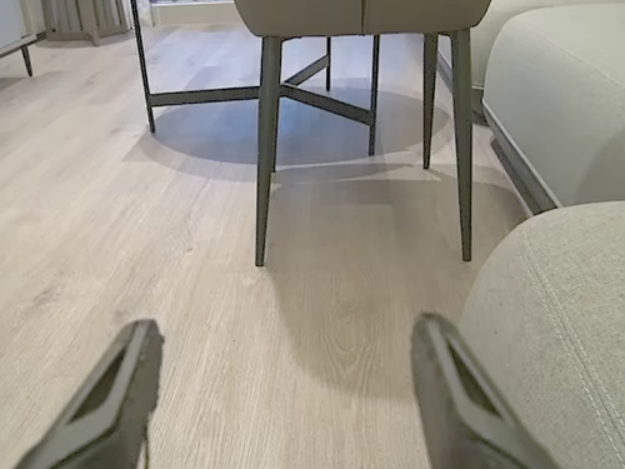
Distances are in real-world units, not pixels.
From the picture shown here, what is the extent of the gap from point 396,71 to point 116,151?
1.081 m

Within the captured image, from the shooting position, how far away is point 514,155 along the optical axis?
54.49 inches

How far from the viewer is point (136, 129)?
1.936 m

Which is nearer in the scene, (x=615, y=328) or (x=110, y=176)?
(x=615, y=328)

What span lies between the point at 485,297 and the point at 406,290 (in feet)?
1.671

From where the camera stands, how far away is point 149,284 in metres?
1.114

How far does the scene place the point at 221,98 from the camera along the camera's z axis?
6.036 ft

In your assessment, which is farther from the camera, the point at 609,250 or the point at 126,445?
the point at 609,250

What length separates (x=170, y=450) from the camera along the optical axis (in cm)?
76.0

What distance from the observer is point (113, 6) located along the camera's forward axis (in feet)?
10.966

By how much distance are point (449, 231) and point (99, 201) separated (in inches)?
31.94

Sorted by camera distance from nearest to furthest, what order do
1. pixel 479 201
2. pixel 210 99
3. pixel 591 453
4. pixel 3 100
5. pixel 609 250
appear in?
pixel 591 453 < pixel 609 250 < pixel 479 201 < pixel 210 99 < pixel 3 100

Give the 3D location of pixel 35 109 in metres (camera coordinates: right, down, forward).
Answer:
(-1.008, -0.456, 2.181)

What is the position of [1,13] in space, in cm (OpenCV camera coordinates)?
(-124.7, -89.0, 239.0)

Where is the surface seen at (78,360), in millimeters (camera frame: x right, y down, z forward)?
(-357, 192, 917)

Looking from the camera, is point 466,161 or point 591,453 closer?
point 591,453

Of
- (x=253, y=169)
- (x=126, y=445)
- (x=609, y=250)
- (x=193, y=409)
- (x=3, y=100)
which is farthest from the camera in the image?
(x=3, y=100)

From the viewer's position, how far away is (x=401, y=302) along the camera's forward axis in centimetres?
103.2

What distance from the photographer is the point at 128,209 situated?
140.0 centimetres

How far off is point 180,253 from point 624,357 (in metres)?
0.940

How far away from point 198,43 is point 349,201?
2.148 meters

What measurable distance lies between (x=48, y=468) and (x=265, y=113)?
1.045 metres

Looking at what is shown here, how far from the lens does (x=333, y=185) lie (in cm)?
146.1
